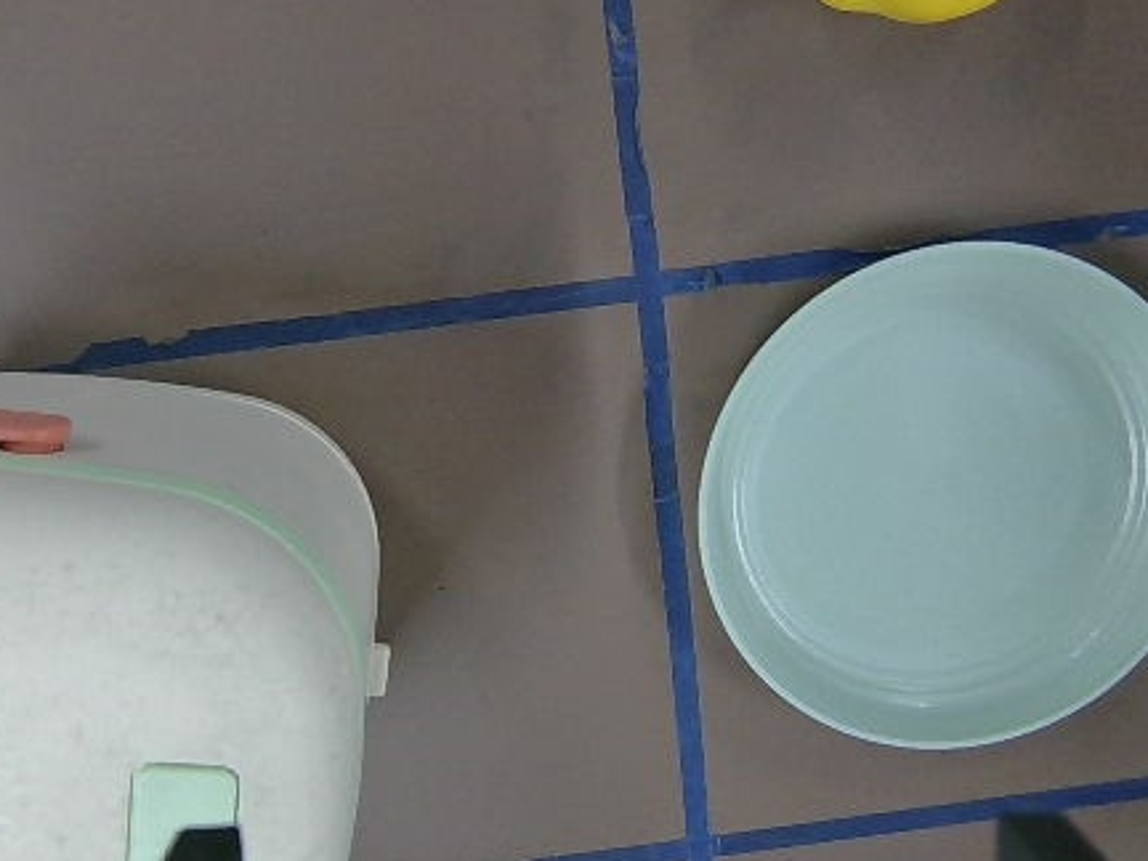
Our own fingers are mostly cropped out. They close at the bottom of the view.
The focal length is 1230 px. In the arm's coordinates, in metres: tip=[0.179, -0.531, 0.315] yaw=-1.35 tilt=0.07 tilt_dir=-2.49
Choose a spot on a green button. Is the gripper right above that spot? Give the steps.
Green button: at (176, 798)
Spot straight below the gripper: (529, 419)
Gap right in the image ≈ -0.094 m
Gap up in the image ≈ -0.059 m
Image right, in the arm's axes = (cos(yaw), sin(yaw)) = (cos(-1.35), sin(-1.35)) = (0.219, -0.976)
Image up, in the arm's axes = (-sin(yaw), cos(yaw)) = (0.976, 0.219)
Move = gap right × image right + gap up × image up = -0.094 × (0.219, -0.976) + (-0.059) × (0.976, 0.219) = (-0.078, 0.079) m
Goal = tip + move = (0.179, -0.531) + (-0.078, 0.079) = (0.101, -0.452) m
Length of the move = √((-0.078)² + 0.079²) = 0.111 m
Lined up (within 0.02 m)? 0.111 ≥ 0.02, so no
